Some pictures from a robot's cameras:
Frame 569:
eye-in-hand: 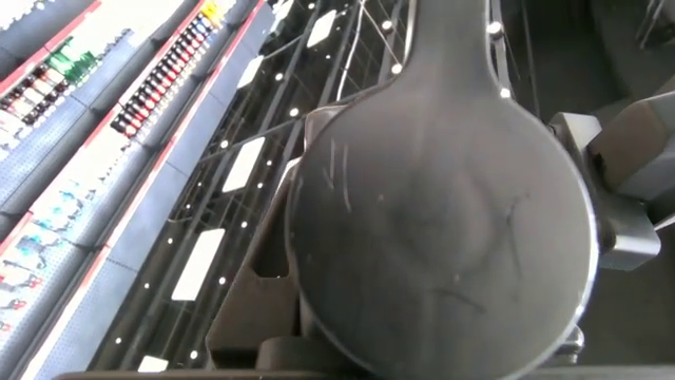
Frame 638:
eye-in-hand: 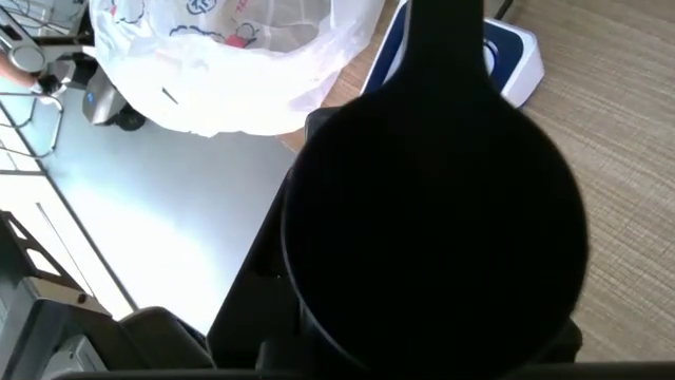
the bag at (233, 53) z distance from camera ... 9.8 in
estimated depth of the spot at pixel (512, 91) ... 8.5 in
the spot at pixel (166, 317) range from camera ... 21.2 in
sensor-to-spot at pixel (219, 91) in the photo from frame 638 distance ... 9.7 in
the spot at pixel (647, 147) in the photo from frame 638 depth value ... 8.2 in
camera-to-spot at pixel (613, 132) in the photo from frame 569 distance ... 7.9 in
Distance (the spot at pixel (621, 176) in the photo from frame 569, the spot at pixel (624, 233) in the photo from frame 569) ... 1.3 in
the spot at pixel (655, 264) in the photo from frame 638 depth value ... 8.2 in
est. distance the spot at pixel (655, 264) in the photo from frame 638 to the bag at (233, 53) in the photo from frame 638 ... 12.0 in
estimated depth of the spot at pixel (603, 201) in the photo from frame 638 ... 8.7 in
